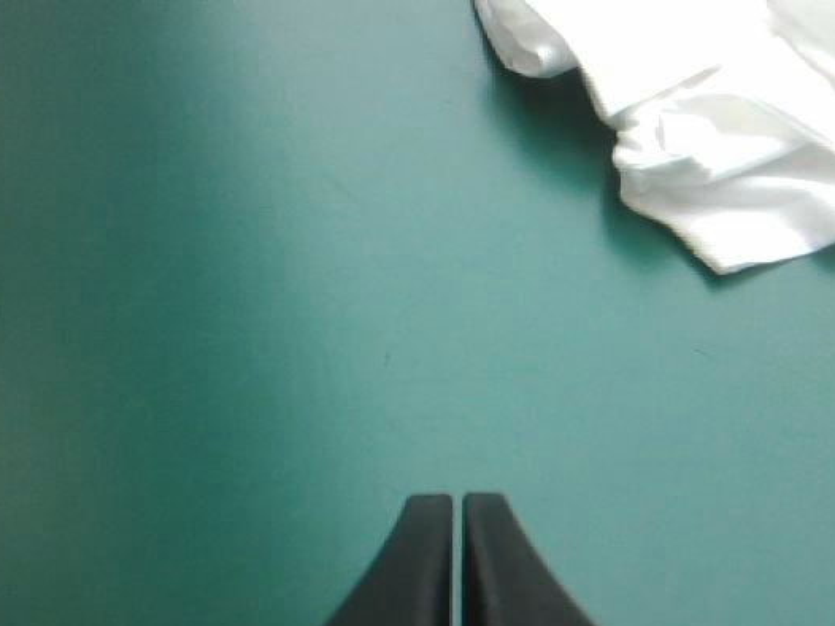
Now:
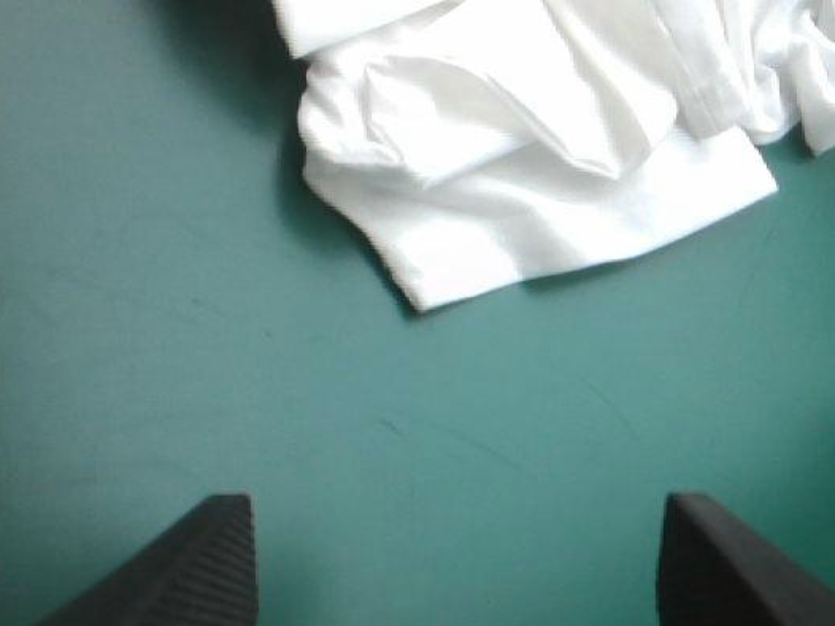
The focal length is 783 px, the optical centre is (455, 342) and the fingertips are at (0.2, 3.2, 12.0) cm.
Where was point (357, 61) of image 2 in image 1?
[651, 112]
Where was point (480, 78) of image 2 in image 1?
[748, 102]
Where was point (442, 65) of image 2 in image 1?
[717, 97]
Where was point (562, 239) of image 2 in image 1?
out of view
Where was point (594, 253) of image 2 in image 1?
out of view
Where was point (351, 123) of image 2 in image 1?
[650, 147]
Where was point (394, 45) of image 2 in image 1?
[677, 96]
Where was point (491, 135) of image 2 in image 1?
[765, 140]
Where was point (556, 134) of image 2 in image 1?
[822, 134]
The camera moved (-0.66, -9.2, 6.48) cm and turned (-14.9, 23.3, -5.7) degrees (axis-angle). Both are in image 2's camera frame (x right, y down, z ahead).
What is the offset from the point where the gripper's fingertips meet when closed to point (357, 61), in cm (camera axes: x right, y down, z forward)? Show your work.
Same point in image 1: (651, 112)
Lens distortion: small
Without the rotation = (651, 112) rotated by (14.9, -23.3, 5.7) degrees = (365, -119)
Shift in y = -119 − 61 = -180 px
Pixels from centre = -119 − 342 = -461 px
Depth = (focal length × move down − pixels from centre × move ahead) / shift = (783 × (-9.2) − (-461) × 6.48) / (-180) = (-7203.6 − (-2987.28)) / (-180) = -4216.32 / (-180) = 23.4 cm
Right of the camera = (x − centre x) × depth / focal length = (357 − 455) × 23.4 / 783 = -2.9 cm
Down from the camera = (y − centre y) × depth / focal length = (61 − 342) × 23.4 / 783 = -8.4 cm
Offset = (right, down, depth) − fingertips = (-2.9, -8.4, 23.4) − (0.2, 3.2, 12.0) = (-3.1, -11.6, 11.4) cm
Between the fingers? no
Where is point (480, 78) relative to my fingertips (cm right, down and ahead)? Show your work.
Same point in image 1: (748, 102)
Lens distortion: small
Without the rotation = (748, 102) rotated by (14.9, -23.3, 5.7) degrees = (463, -102)
Shift in y = -102 − 78 = -180 px
Pixels from centre = -102 − 342 = -444 px
Depth = (focal length × move down − pixels from centre × move ahead) / shift = (783 × (-9.2) − (-444) × 6.48) / (-180) = (-7203.6 − (-2877.12)) / (-180) = -4326.48 / (-180) = 24.0 cm
Right of the camera = (x − centre x) × depth / focal length = (480 − 455) × 24.0 / 783 = 0.8 cm
Down from the camera = (y − centre y) × depth / focal length = (78 − 342) × 24.0 / 783 = -8.1 cm
Offset = (right, down, depth) − fingertips = (0.8, -8.1, 24.0) − (0.2, 3.2, 12.0) = (0.6, -11.3, 12.0) cm
Between the fingers? no
